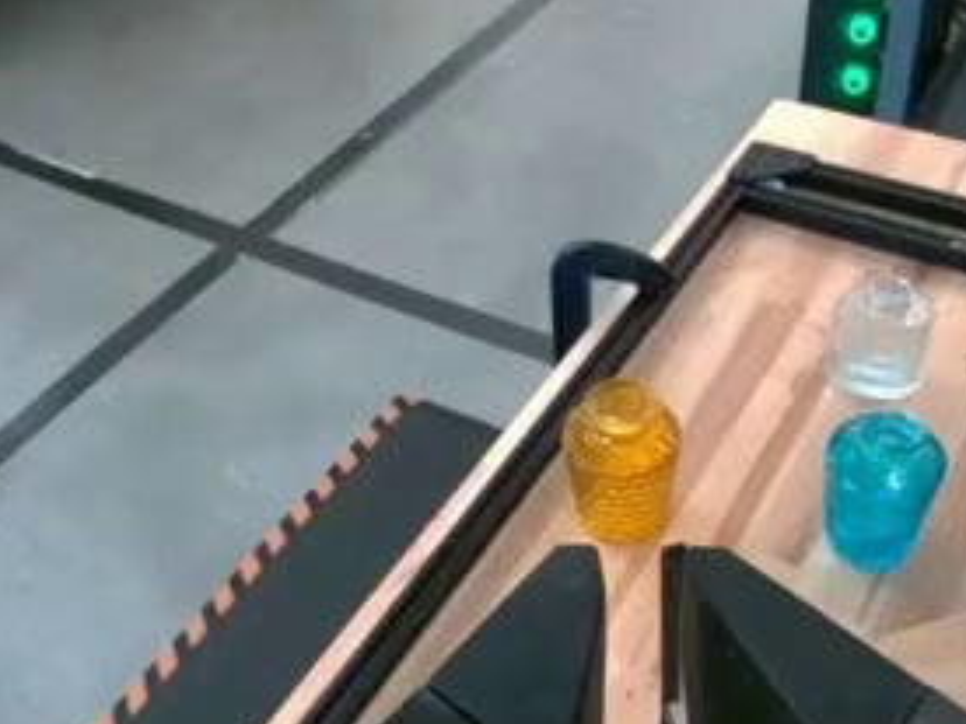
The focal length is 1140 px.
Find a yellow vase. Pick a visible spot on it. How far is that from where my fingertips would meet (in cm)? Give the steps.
Where the fingertips would meet: at (655, 600), depth ~ 11.0 cm
Yellow vase: at (624, 431), depth ~ 67.9 cm
Ahead = object depth - fingertip depth = 67.9 - 11.0 = 56.9 cm
Right of the fingertips ~ 3.5 cm
Down from the fingertips ~ -0.1 cm
Straight-line distance = sqrt(ahead**2 + right**2 + down**2) = sqrt(56.9**2 + 3.5**2 + (-0.1)**2) = 57.0 cm
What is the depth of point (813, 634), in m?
0.084
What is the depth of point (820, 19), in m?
2.399
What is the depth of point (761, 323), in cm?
87.9
